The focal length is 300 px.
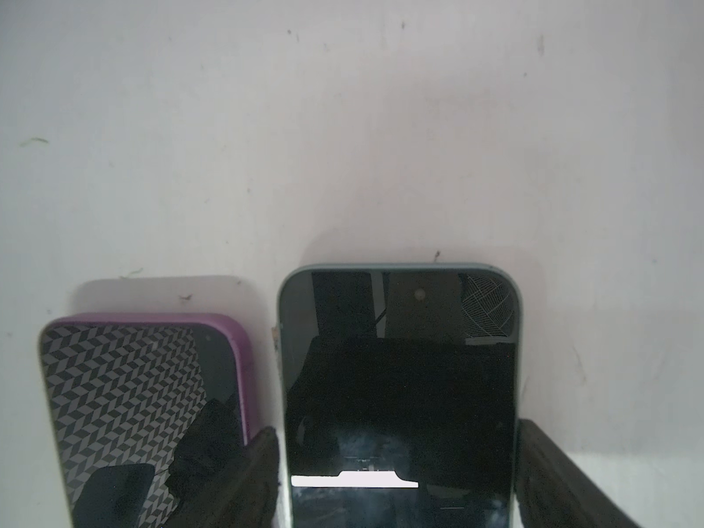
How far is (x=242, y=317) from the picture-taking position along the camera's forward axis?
10.4 centimetres

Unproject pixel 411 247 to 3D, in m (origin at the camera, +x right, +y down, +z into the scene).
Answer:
(0.020, -0.005, 0.091)

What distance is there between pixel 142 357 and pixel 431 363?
0.10 meters

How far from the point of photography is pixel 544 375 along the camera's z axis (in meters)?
0.09

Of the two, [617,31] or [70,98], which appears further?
[70,98]

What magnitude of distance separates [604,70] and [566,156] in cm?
2.4

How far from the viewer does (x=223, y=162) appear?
0.10 m

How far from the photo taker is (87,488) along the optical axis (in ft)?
0.37

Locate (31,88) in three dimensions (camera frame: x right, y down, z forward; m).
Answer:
(-0.104, -0.054, 0.111)

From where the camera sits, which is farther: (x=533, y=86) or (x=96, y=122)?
(x=96, y=122)

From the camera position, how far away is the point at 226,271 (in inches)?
4.09

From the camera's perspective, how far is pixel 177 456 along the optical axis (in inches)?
4.12

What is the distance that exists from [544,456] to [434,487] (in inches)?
1.47

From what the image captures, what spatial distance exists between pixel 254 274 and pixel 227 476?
0.177 feet

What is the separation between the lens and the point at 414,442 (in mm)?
89

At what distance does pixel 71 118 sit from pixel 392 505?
0.16m

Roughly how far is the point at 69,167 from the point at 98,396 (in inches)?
2.90

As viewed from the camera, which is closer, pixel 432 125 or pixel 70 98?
pixel 432 125

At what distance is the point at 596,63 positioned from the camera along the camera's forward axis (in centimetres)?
7.8

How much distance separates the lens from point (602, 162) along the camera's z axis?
79mm

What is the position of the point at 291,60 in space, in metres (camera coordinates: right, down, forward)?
(-0.017, -0.058, 0.094)
